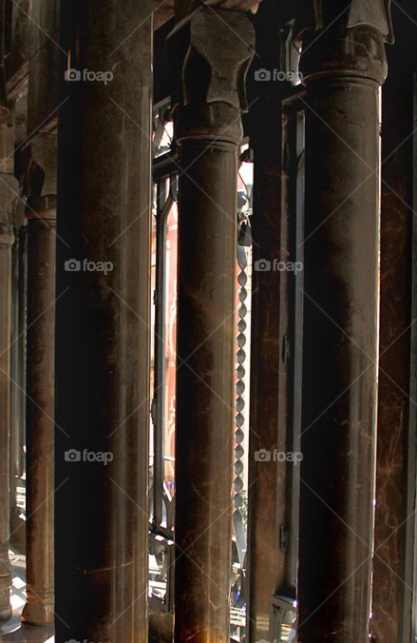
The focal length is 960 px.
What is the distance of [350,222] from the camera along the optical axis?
9.10 feet

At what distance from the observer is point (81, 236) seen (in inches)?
112

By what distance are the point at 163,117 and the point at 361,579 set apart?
3.93 metres

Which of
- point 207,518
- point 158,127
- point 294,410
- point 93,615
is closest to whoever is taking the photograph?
point 93,615

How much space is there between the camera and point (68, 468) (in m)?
2.82

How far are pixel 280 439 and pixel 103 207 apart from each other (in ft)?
7.13

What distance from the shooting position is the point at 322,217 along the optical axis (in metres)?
2.78

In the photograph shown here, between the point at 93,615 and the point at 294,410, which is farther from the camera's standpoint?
the point at 294,410

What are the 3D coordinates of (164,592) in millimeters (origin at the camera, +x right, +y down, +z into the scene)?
(-272, 1683, 5891)

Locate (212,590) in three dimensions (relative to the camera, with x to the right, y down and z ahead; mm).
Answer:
(15, 1037, 3658)

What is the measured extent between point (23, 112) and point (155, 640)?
153 inches

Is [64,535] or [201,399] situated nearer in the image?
[64,535]

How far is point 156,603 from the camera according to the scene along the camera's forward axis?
19.4 feet

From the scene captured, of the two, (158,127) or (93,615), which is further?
(158,127)

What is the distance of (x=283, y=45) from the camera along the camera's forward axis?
4.85 m

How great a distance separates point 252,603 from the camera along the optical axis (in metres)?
4.72

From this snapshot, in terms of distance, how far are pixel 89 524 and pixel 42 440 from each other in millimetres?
2837

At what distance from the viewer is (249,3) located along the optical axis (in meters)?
3.68

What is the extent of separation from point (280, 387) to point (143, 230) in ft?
6.59

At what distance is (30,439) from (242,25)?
9.32 ft

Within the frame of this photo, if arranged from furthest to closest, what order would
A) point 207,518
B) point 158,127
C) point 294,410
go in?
point 158,127
point 294,410
point 207,518

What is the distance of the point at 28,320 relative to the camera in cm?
584

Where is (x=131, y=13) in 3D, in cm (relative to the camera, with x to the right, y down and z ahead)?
(-23, -91, 295)
